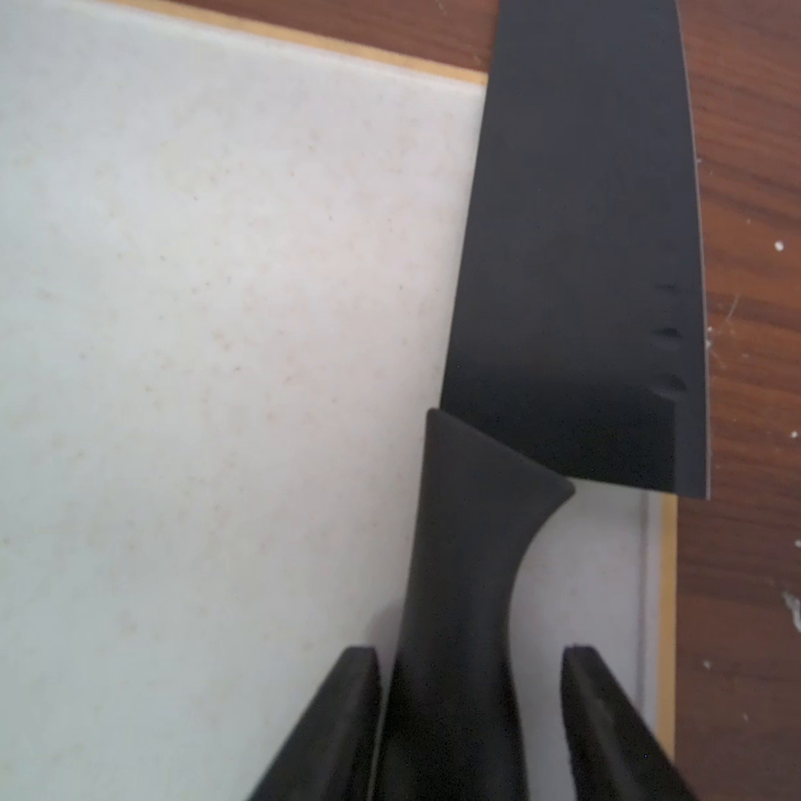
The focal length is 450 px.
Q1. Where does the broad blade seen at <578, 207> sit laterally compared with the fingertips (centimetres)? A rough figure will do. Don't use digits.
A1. Right four centimetres

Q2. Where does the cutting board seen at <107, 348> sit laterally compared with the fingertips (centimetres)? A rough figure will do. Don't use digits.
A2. Left eight centimetres

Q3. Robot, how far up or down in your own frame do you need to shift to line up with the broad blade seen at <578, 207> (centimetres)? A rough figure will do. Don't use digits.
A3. Up eight centimetres

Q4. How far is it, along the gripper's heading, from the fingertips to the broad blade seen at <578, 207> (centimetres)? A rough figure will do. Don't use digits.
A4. Seven centimetres

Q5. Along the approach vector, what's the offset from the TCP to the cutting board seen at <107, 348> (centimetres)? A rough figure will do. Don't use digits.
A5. Four centimetres

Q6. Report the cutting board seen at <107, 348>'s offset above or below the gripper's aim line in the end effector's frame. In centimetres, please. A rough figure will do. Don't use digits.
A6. Up five centimetres

